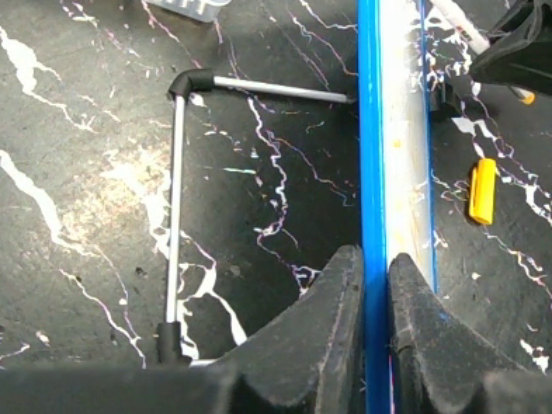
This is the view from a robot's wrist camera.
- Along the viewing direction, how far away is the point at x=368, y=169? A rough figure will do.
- About 0.15 m
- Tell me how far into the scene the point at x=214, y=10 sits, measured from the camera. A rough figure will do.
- About 0.34 m
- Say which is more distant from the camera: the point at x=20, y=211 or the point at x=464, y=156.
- The point at x=464, y=156
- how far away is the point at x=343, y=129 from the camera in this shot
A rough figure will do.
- About 0.36 m
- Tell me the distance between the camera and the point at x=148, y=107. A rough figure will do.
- About 0.33 m
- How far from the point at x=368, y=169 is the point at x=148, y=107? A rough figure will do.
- About 0.21 m
